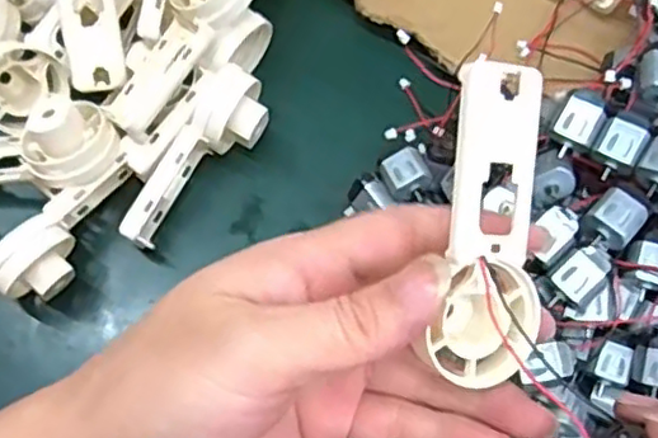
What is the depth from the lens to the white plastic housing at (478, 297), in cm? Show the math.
Edge pixels: (517, 65), (475, 391)
Physical span across the line of sight ≈ 9.8 cm
Span in the image = √((517 - 475)² + (391 - 65)²) = 329 px
Focal length ≈ 750 px
Depth = focal length × physical span / span in the image = 750 × 9.8 / 329 = 22.3 cm
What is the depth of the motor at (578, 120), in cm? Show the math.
Edge pixels: (594, 90), (564, 147)
Physical span across the line of sight ≈ 2.7 cm
Span in the image = √((594 - 564)² + (147 - 90)²) = 64 px
Depth = focal length × physical span / span in the image = 750 × 2.7 / 64 = 31.6 cm
